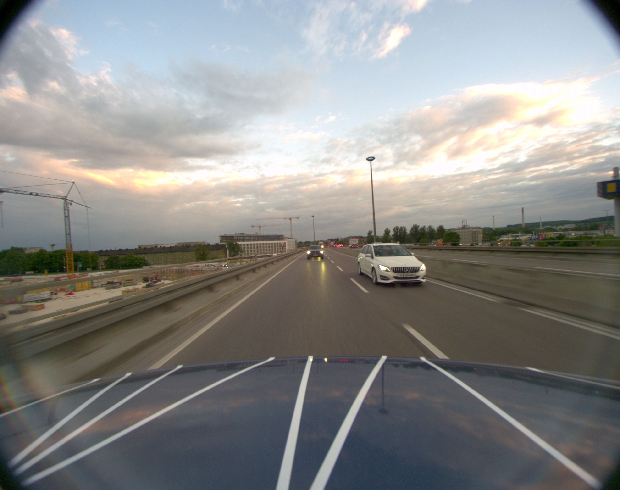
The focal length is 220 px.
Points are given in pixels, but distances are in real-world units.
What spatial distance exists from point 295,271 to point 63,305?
178 ft

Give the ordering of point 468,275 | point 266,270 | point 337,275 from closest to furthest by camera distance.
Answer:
point 468,275 → point 337,275 → point 266,270

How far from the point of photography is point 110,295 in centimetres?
4873

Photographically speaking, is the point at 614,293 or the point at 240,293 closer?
the point at 614,293

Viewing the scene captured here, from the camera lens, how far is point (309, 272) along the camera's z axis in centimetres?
1316

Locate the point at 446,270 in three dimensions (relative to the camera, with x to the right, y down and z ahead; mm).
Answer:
(5770, 988, 9280)

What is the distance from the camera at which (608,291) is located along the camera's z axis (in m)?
4.21

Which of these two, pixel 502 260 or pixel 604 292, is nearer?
pixel 604 292

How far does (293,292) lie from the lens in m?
7.80

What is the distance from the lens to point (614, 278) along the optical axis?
7.41 meters

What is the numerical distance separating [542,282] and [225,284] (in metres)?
9.32

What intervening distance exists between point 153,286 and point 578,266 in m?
68.8

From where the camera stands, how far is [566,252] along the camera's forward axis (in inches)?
508

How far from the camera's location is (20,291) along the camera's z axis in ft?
156

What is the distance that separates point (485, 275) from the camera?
7214 millimetres

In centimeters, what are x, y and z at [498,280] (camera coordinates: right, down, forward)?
(576, 102, 672)

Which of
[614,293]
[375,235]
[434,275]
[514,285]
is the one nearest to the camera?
[614,293]

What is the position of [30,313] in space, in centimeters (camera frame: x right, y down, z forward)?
(-4927, 1155, 3822)

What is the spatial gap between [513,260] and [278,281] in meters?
15.7

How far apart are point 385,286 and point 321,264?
10681 millimetres

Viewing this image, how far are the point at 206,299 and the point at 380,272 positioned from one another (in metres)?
6.41

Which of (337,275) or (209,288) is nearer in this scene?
(209,288)

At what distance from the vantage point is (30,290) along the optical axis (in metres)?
45.7
